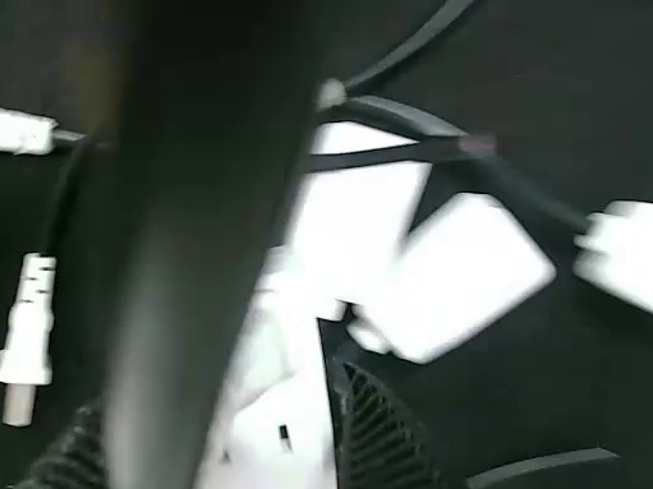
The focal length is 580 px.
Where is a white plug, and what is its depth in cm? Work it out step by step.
Pixel: (23, 364)
Opposite edges: (20, 426), (27, 255)
Size in the image = √((27 - 20)² + (426 - 255)²) = 171 px
Actual size ≈ 5.7 cm
Depth = focal length · actual size / size in the image = 580 · 5.7 / 171 = 19.3 cm
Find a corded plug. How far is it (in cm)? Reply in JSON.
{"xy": [637, 243], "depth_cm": 17.5}
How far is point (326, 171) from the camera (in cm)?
16.8
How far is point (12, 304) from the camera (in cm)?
19.0
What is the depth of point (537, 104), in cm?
18.2
